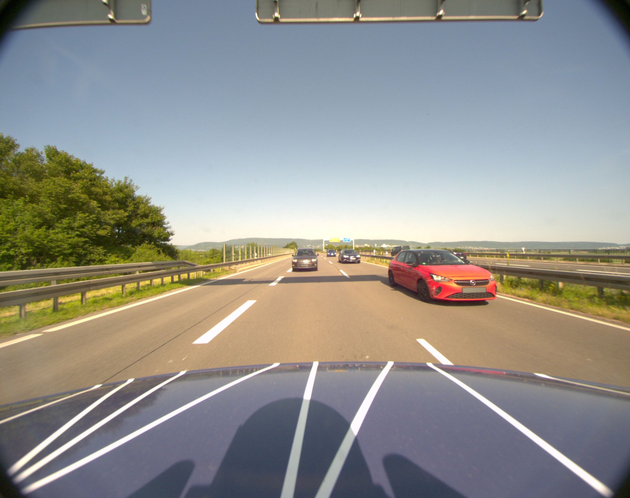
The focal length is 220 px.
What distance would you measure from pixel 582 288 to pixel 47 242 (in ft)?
64.3

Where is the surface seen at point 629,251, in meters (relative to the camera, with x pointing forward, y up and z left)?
(15.51, 0.03, -21.94)

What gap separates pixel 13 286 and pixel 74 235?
391 inches

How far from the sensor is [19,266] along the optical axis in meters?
9.25

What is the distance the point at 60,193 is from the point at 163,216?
10476mm

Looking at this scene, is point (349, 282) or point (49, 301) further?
point (349, 282)

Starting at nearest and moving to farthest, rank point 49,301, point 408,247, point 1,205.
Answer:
point 49,301
point 1,205
point 408,247

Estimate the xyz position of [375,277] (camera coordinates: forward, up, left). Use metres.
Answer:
(10.67, -1.27, -2.87)

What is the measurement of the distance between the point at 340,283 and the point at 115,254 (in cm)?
1532

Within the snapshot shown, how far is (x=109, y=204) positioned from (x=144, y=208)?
3.66 metres

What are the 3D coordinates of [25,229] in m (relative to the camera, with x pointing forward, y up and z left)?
(10.98, 1.09, 14.43)

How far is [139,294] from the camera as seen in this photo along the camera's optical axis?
27.8 ft

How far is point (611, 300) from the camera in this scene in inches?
233

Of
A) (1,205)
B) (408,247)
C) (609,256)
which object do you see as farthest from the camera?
(408,247)

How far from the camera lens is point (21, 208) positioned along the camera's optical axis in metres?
11.0

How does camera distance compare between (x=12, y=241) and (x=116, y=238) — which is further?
(x=116, y=238)

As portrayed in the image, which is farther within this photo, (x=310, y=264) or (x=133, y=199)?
(x=133, y=199)

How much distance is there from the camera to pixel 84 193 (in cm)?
1460

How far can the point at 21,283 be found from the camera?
5088mm

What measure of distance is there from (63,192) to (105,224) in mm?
2723

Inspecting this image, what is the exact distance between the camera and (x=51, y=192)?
11.4 m

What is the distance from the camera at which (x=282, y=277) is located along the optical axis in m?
13.4

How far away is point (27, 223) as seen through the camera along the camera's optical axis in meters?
10.3
